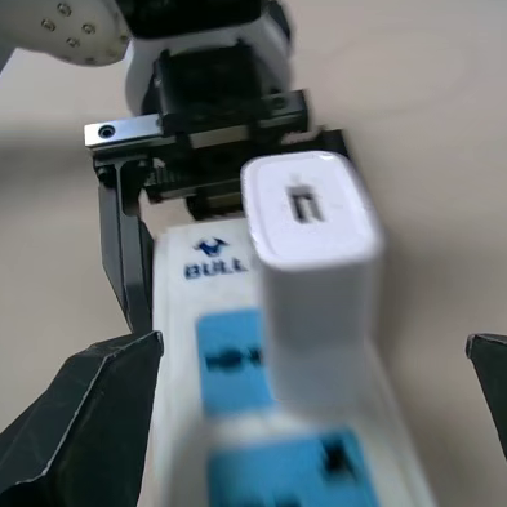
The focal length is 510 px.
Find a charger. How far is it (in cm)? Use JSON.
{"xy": [308, 208], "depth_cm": 10.4}
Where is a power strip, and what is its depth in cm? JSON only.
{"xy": [239, 459], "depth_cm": 11.1}
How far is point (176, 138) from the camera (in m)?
0.175
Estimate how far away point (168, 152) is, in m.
0.182
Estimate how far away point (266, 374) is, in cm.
12.5
